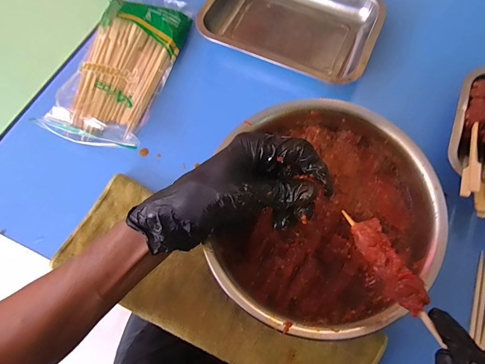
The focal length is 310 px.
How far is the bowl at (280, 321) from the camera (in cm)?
34.5
